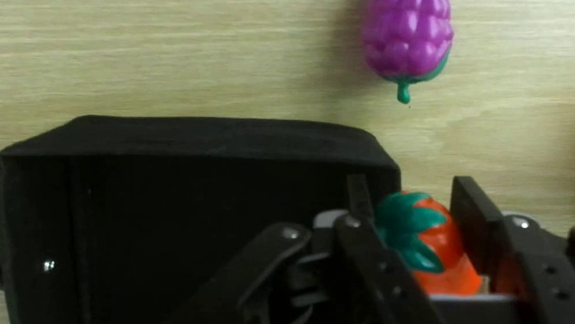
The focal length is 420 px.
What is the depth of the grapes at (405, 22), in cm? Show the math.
Real size ≈ 4.2 cm
Edges: (363, 27), (450, 18)
Apparent size = √((450 - 363)² + (27 - 18)²) = 87 px
Depth = focal length × real size / apparent size = 420 × 4.2 / 87 = 20.3 cm
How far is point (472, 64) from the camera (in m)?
0.248
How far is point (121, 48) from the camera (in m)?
0.223
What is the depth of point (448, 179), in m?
0.268
